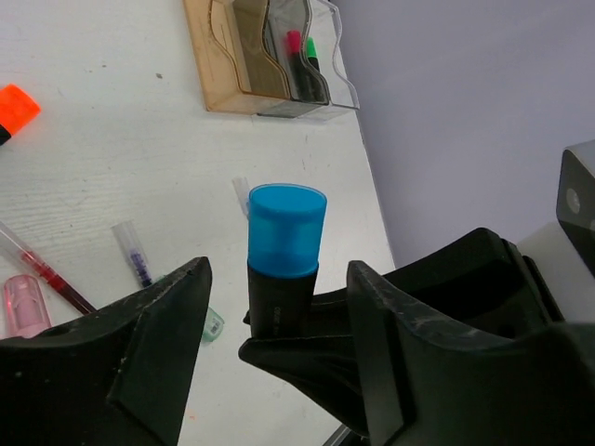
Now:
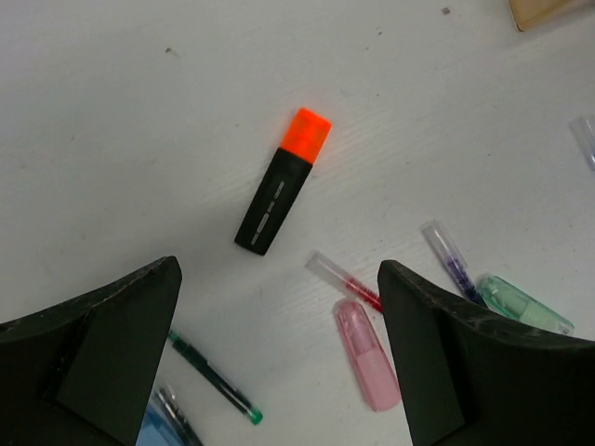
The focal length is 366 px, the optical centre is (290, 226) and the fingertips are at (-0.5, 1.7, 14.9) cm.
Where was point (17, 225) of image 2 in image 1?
out of view
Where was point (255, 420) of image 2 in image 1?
out of view
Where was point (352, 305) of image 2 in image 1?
[25, 277]
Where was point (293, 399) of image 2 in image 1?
out of view
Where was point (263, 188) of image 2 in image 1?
out of view
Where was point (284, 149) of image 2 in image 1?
out of view
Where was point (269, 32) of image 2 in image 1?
out of view
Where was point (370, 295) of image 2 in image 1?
[48, 271]
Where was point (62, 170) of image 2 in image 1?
out of view
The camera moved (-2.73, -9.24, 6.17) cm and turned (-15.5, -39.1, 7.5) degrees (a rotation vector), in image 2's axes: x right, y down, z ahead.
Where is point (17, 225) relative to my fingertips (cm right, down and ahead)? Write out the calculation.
Same point in image 1: out of view, so can't triangulate
Depth ≈ 24.2 cm
Right of the camera ≈ -18.3 cm
Down from the camera ≈ -0.1 cm
Offset = (right, down, depth) - fingertips = (-18.3, -0.1, 24.2) - (-0.5, 1.7, 14.9) = (-17.8, -1.8, 9.3) cm
Would closing now pinch that exact spot? no
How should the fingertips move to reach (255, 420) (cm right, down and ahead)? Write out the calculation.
Same point in image 1: out of view, so can't triangulate
Depth ≈ 26.1 cm
Right of the camera ≈ -2.5 cm
Down from the camera ≈ 14.0 cm
Offset = (right, down, depth) - fingertips = (-2.5, 14.0, 26.1) - (-0.5, 1.7, 14.9) = (-2.0, 12.3, 11.2) cm
Would closing now pinch that exact spot? no
